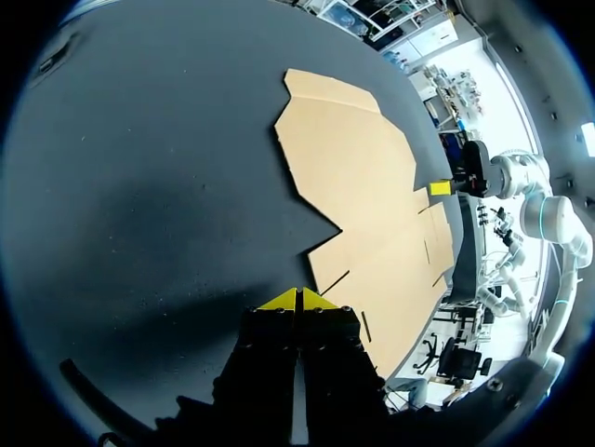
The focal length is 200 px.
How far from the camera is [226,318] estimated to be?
106 mm

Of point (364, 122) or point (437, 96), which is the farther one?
point (437, 96)

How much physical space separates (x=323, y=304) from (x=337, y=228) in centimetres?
9.1

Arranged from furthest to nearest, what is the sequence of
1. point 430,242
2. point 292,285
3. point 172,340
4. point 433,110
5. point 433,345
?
point 433,110 > point 433,345 > point 430,242 > point 292,285 > point 172,340

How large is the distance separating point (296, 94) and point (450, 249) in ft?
1.226

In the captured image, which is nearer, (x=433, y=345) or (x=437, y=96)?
(x=433, y=345)

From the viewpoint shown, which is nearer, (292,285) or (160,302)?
(160,302)

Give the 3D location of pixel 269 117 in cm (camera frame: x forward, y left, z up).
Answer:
(14.8, 2.5, 8.4)

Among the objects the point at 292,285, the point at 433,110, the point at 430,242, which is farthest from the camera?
the point at 433,110

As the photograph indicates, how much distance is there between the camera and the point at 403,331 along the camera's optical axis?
0.208 m

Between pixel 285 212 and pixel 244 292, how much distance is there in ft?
0.207

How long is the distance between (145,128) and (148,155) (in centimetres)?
2.1

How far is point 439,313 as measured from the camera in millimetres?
1992

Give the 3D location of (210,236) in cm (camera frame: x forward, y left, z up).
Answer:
(11.1, 5.4, -1.1)

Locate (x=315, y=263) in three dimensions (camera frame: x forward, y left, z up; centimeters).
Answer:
(14.5, -1.2, -3.3)

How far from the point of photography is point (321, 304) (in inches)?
3.36

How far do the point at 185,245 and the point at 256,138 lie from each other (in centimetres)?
9.2

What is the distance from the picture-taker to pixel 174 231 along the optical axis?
0.099 meters

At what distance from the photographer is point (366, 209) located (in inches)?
7.65

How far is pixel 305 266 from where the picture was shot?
14.5 centimetres

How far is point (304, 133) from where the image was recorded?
0.163 meters

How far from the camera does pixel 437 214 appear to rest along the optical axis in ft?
0.989

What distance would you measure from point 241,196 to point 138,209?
0.069 m
